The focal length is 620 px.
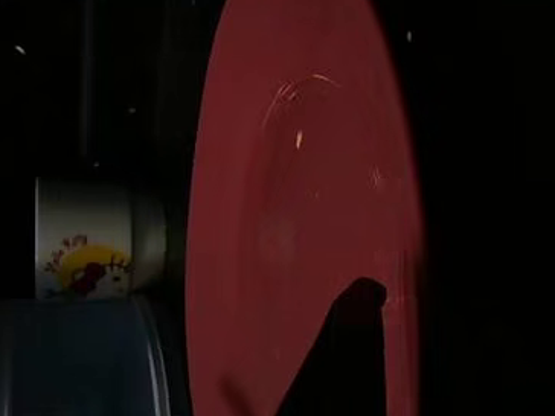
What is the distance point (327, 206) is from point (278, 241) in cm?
4.3

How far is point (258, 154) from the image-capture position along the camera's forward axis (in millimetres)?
234

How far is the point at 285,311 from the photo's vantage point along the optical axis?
0.680ft

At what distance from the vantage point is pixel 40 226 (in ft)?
1.34

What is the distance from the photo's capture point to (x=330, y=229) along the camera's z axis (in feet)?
0.57

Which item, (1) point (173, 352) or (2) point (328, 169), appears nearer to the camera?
(2) point (328, 169)

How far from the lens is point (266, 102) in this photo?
22.0 cm

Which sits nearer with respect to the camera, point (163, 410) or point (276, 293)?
point (276, 293)

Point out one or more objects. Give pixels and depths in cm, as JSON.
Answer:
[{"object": "plate", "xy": [298, 244], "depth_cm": 19.7}]

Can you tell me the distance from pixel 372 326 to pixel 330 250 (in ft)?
0.28

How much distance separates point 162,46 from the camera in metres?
0.46

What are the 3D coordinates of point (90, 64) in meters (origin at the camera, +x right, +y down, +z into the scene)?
(-0.133, -0.103, 0.469)

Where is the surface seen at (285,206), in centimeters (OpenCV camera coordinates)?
(0.3, -0.1, 20.8)

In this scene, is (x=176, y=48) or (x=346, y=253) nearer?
(x=346, y=253)

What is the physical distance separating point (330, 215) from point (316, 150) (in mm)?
22

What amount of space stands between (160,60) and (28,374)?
233 mm

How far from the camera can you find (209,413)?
261 millimetres

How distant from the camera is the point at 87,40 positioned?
1.522ft
